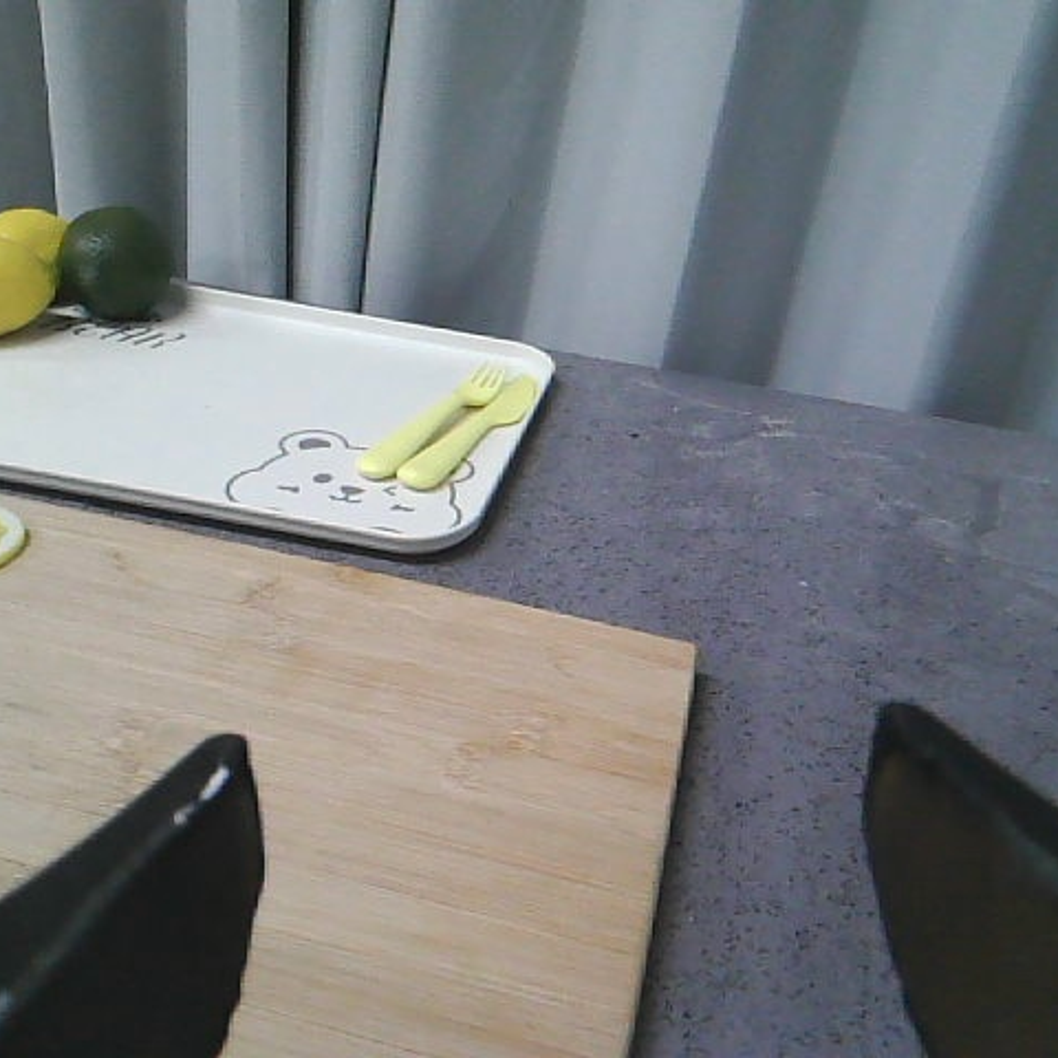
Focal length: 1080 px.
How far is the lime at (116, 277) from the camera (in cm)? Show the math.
True span ~ 6.9 cm
Endpoints: (116, 206), (116, 318)
Span in pixels = 318 - 206 = 112 px
Depth = focal length * true span / span in pixels = 1080 * 6.9 / 112 = 66.5 cm
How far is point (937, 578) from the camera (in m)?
0.533
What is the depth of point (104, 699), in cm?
36.4
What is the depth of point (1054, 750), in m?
0.424
